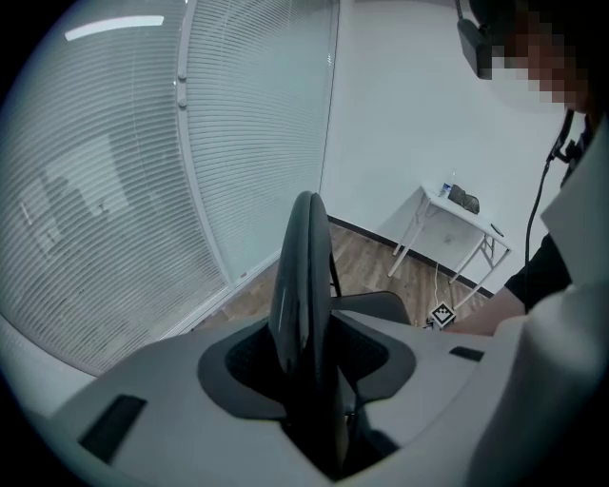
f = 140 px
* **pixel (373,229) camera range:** 158.0 centimeters.
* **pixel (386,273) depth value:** 124.4 centimeters.
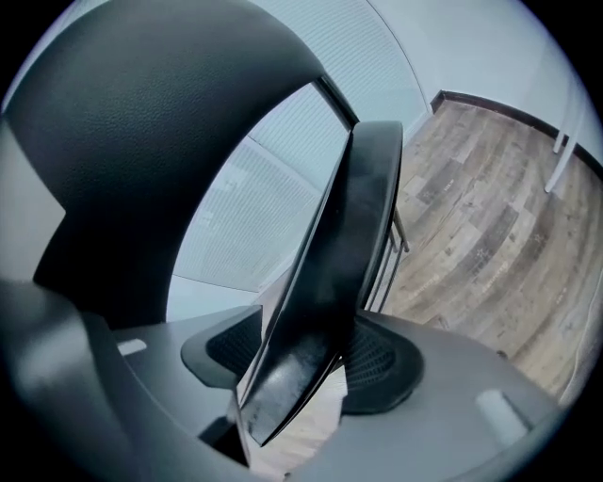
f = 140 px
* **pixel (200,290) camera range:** 115.1 centimeters.
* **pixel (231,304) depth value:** 147.0 centimeters.
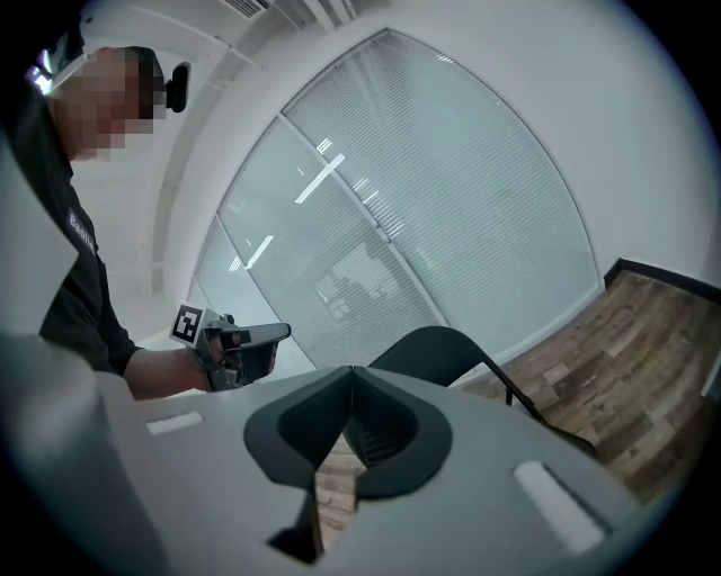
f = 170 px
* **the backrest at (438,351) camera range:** 44.9 centimeters.
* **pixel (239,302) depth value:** 161.5 centimeters.
